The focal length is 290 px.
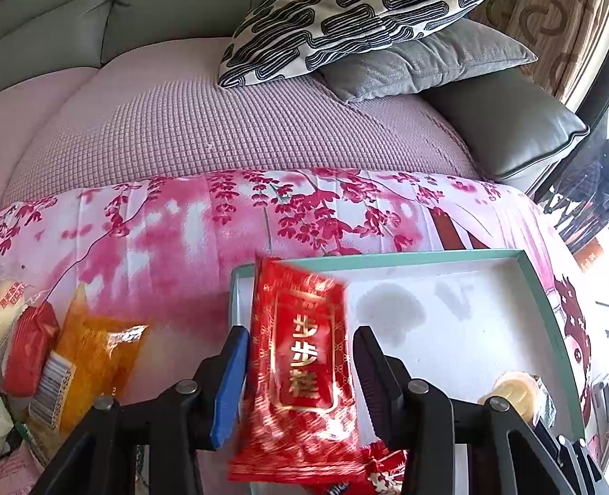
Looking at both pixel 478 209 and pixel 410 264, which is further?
pixel 478 209

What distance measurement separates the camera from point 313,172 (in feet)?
0.911

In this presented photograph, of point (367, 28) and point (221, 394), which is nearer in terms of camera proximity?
point (221, 394)

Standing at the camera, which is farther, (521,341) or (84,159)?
(84,159)

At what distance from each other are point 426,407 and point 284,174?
0.762 feet

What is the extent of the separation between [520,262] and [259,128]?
32.2cm

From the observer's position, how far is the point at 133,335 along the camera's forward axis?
13.9 cm

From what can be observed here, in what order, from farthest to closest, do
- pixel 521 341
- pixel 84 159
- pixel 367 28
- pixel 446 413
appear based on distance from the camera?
pixel 367 28 > pixel 84 159 > pixel 521 341 > pixel 446 413

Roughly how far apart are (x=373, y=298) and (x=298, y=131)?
0.209 metres

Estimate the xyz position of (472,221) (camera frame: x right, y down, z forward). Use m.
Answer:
(0.190, -0.032, 0.281)

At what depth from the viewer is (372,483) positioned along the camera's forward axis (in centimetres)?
9.4

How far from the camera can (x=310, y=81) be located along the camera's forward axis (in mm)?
365

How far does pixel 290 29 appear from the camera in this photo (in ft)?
0.956

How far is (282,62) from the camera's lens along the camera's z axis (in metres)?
0.318

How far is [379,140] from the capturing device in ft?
1.094

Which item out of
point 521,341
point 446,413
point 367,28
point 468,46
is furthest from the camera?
point 468,46

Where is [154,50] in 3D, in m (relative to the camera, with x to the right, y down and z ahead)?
(-0.327, -0.443, 0.453)

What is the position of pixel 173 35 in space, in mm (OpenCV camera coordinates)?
(-325, -542, 513)

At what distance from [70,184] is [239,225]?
0.204m

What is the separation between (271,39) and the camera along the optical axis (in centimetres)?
30.0

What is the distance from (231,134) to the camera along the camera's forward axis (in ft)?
0.945

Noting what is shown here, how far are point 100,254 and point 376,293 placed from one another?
0.701 ft

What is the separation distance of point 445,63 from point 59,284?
0.550 meters
